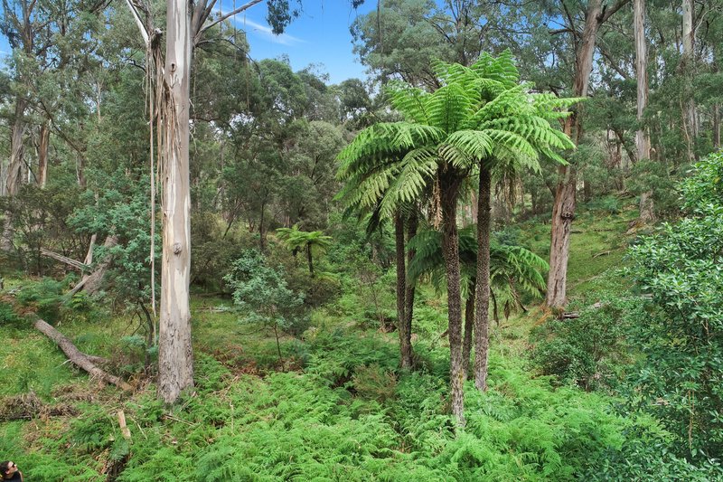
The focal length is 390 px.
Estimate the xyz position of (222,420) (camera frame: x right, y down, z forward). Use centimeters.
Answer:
(-227, 295, 641)

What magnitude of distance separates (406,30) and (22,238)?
1886cm

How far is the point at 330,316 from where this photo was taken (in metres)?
14.1

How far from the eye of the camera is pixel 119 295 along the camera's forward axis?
8328 millimetres

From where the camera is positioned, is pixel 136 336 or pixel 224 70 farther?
pixel 224 70

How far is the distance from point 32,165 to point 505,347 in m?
40.6

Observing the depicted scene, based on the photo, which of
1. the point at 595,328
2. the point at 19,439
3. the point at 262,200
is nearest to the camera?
the point at 19,439

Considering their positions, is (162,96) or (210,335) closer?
(162,96)

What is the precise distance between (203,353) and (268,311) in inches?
68.4

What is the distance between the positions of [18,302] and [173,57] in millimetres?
8437

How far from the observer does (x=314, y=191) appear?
781 inches

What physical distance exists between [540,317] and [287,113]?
13855 mm

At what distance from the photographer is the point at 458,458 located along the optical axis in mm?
4902

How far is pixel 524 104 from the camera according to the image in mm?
5117

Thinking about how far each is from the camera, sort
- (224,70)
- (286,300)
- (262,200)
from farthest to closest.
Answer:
1. (262,200)
2. (224,70)
3. (286,300)

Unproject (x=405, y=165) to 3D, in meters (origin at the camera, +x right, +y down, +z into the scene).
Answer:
(0.62, -1.07, 5.50)

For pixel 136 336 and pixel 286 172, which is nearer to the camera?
pixel 136 336

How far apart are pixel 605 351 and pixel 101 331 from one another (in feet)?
39.3

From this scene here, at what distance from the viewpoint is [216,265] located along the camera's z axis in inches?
618

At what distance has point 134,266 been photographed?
314 inches

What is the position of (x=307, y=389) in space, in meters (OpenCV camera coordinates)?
(-1.03, 2.84, 7.50)

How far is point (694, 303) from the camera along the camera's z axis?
11.1 ft

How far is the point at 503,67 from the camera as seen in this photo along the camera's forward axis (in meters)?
5.93
